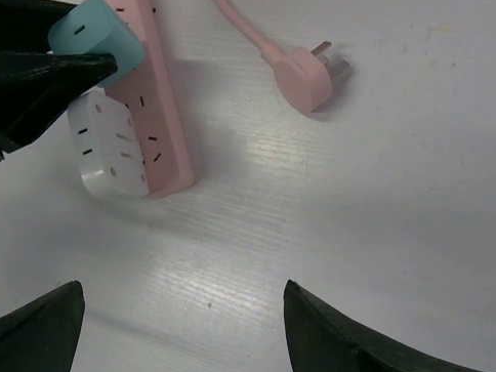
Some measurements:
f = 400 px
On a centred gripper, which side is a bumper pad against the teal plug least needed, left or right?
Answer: right
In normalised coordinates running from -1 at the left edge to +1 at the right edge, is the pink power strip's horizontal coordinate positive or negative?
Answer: negative
